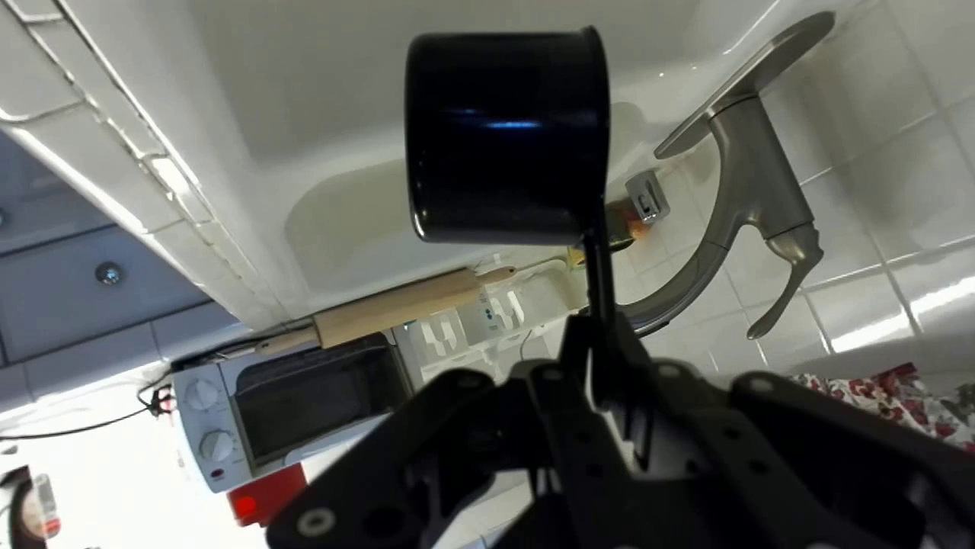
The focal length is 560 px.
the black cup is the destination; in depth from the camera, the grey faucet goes closer
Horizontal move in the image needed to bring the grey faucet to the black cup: left.
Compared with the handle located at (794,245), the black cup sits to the left in the photo.
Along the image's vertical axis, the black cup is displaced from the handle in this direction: up.
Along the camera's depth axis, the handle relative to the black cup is farther.
